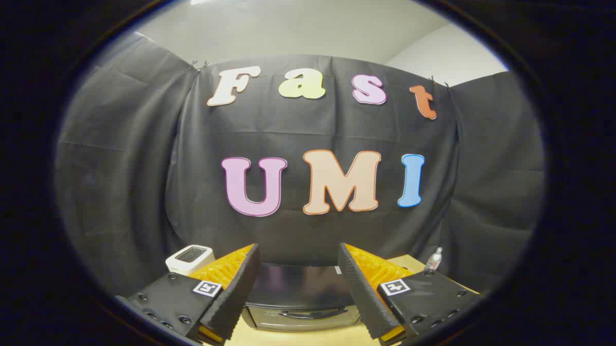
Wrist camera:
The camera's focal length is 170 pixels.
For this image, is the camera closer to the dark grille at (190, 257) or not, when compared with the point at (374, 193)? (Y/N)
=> Y.
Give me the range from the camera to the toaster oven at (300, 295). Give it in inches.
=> 16.8 inches.
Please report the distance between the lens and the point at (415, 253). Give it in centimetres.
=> 75.2 centimetres.
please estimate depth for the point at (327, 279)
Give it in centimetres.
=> 54.0 centimetres.
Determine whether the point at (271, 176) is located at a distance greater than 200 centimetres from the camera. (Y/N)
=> N.
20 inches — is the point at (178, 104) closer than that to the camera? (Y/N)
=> N.
